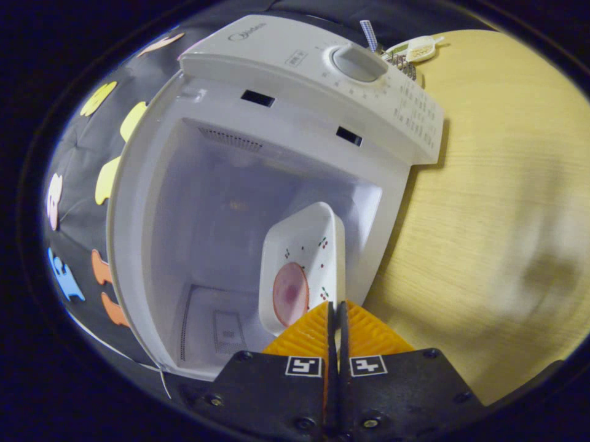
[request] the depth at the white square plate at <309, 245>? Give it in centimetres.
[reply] It's roughly 20.0 cm from the lens.
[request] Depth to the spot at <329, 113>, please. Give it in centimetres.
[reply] About 12.8 cm from the camera.
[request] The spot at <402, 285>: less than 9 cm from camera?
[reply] no
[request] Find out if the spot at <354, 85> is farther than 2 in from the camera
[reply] yes
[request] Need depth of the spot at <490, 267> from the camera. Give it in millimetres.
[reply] Its depth is about 103 mm.
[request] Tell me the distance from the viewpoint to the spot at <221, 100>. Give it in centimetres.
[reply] Approximately 10.7 cm.
